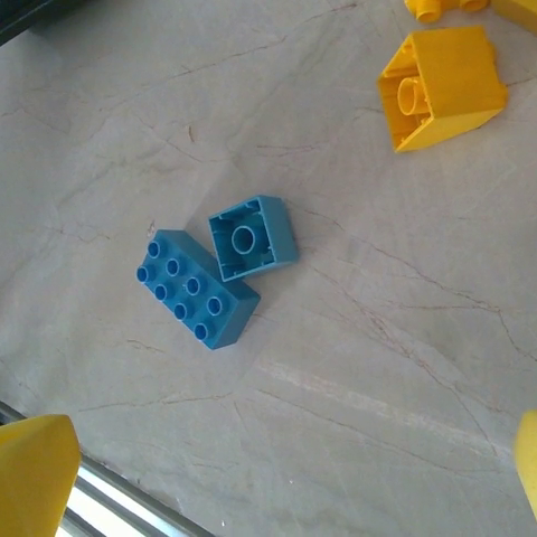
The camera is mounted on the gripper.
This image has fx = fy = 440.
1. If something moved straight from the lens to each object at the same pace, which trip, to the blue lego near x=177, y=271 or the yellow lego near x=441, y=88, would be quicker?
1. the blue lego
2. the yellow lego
2
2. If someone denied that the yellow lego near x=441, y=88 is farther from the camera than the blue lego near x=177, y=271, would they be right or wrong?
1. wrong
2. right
2
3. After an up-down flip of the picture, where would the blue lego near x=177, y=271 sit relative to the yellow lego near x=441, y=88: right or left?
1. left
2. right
1
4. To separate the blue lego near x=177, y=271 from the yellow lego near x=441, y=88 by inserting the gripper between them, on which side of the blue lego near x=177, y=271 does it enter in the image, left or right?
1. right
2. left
1
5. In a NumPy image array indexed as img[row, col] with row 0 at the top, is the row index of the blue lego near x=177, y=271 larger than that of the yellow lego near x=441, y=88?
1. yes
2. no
1
